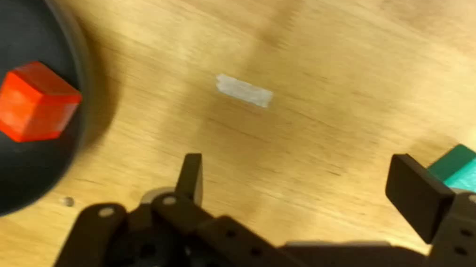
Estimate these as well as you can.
Prompt: If the arm must grab whichever item is horizontally nearer the right edge of the image, which does it take, the orange-red block at [37, 100] or the green block at [462, 169]? Format: JSON
Response: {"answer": "the green block"}

Prompt: For the orange-red block at [37, 100] to come late in a sideways sweep across the picture, which side should the sweep start on, right or left? Format: JSON
Response: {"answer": "right"}

Prompt: If I add a logo on one half, which half keeps it off the green block at [462, 169], right or left? Format: JSON
Response: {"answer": "left"}

